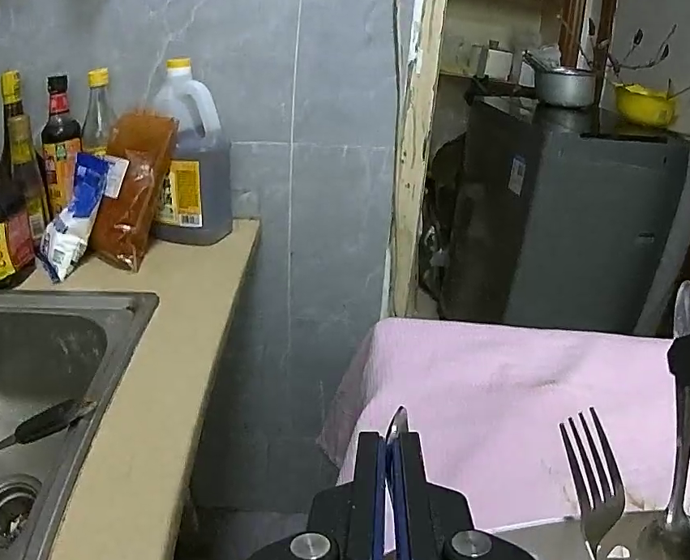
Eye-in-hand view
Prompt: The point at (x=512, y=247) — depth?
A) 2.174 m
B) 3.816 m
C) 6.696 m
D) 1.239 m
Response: D

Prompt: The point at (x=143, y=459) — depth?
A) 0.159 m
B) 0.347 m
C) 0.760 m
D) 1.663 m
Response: B

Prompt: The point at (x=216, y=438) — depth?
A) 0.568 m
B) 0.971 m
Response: B

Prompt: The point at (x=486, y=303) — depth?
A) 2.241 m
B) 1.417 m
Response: B

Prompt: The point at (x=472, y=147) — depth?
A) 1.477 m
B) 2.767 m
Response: A

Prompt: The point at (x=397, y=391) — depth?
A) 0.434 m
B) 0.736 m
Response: A

